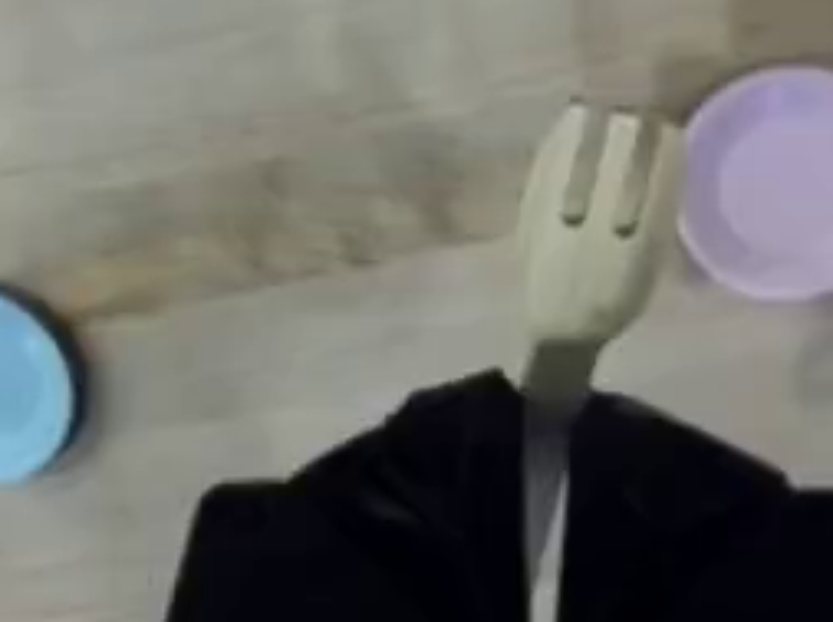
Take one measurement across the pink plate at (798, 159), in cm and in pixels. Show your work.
True size ≈ 7.7 cm
Edges: (795, 67), (795, 297)
Size in the image = 297 - 67 = 230 px
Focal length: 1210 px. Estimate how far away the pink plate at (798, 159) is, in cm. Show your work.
Distance from the camera = focal length · true size / size in the image = 1210 · 7.7 / 230 = 40.5 cm
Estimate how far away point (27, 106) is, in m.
0.436
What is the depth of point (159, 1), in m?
0.421
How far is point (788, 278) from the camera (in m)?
0.411
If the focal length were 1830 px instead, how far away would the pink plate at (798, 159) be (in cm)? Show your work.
Distance from the camera = focal length · true size / size in the image = 1830 · 7.7 / 230 = 61.3 cm
